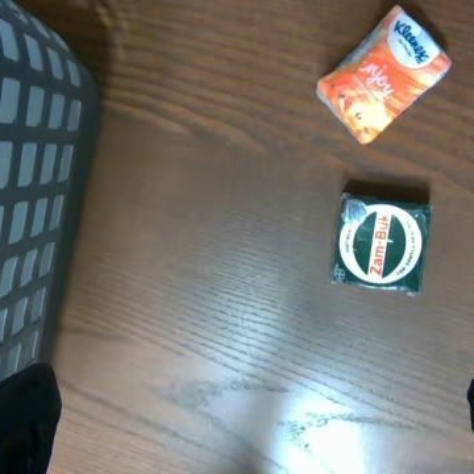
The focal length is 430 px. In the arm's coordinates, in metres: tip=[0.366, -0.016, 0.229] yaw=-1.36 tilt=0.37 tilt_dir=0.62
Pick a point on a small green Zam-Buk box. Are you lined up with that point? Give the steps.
Small green Zam-Buk box: at (383, 228)
Where the gripper would land: (305, 244)
Offset right in the image ≈ 0.055 m
Offset up in the image ≈ 0.016 m
Image right, in the arm's axes = (cos(yaw), sin(yaw)) = (cos(-1.36), sin(-1.36)) = (0.209, -0.978)
Image up, in the arm's axes = (-sin(yaw), cos(yaw)) = (0.978, 0.209)
Move = offset right · image right + offset up · image up = 0.055 · (0.209, -0.978) + 0.016 · (0.978, 0.209) = (0.027, -0.050) m
Target = tip + move = (0.366, -0.016) + (0.027, -0.050) = (0.393, -0.066) m
Length of the move = √(0.027² + (-0.050)²) = 0.057 m
Lined up (within 0.02 m)? 0.057 ≥ 0.02, so no
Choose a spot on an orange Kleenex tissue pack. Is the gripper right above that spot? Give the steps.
Orange Kleenex tissue pack: at (395, 66)
Where the gripper would land: (305, 244)
Offset right in the image ≈ 0.057 m
Offset up in the image ≈ 0.121 m
Image right, in the arm's axes = (cos(yaw), sin(yaw)) = (cos(-1.36), sin(-1.36)) = (0.209, -0.978)
Image up, in the arm's axes = (-sin(yaw), cos(yaw)) = (0.978, 0.209)
Move = offset right · image right + offset up · image up = 0.057 · (0.209, -0.978) + 0.121 · (0.978, 0.209) = (0.130, -0.030) m
Target = tip + move = (0.366, -0.016) + (0.130, -0.030) = (0.496, -0.046) m
Length of the move = √(0.130² + (-0.030)²) = 0.133 m
Lined up (within 0.02 m)? 0.133 ≥ 0.02, so no
